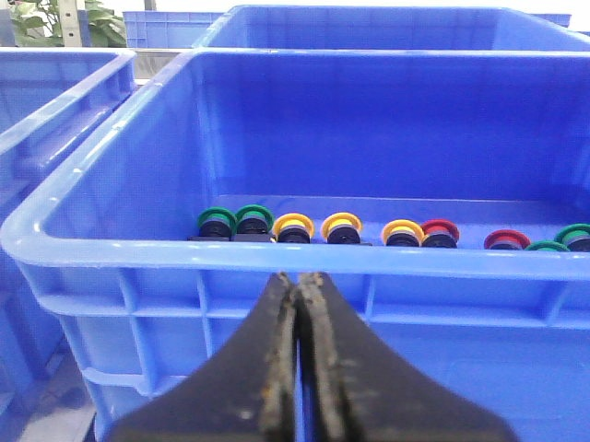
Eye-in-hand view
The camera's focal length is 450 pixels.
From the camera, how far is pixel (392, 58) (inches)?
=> ~16.8 inches
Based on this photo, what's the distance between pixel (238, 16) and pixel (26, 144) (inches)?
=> ~18.6 inches
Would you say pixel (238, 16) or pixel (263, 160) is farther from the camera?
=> pixel (238, 16)
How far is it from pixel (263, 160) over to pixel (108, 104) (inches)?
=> ~6.5 inches
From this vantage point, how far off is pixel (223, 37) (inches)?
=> ~22.7 inches
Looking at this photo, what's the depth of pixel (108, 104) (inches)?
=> ~14.8 inches
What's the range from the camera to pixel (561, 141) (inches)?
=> ~18.3 inches
